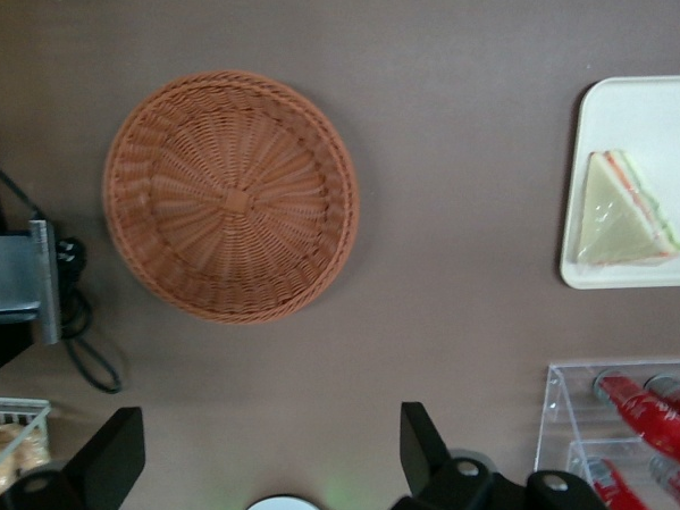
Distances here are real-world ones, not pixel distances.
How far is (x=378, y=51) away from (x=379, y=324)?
0.348m

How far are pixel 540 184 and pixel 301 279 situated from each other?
328mm

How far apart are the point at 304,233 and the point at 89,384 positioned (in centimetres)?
39.3

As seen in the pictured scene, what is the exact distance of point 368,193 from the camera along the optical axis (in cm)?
56.0

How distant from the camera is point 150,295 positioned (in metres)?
0.592

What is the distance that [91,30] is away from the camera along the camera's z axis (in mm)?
497

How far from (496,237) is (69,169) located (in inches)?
21.66

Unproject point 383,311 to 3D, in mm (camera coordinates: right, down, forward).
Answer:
(59, 78, 609)

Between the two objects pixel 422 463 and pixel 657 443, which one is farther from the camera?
pixel 657 443

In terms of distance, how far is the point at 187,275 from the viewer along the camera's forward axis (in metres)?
0.562

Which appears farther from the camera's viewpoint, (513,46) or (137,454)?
(513,46)

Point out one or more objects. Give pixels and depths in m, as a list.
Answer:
- sandwich (626, 211): 0.567 m
- tray (639, 116): 0.540 m

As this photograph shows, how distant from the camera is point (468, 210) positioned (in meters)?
0.570

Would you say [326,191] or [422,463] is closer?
[422,463]

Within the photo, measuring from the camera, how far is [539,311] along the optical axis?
2.020 ft

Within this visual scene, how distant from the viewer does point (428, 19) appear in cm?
50.3

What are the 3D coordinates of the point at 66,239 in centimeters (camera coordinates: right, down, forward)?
(-34.5, -2.0, 54.9)

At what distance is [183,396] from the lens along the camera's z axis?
0.641m
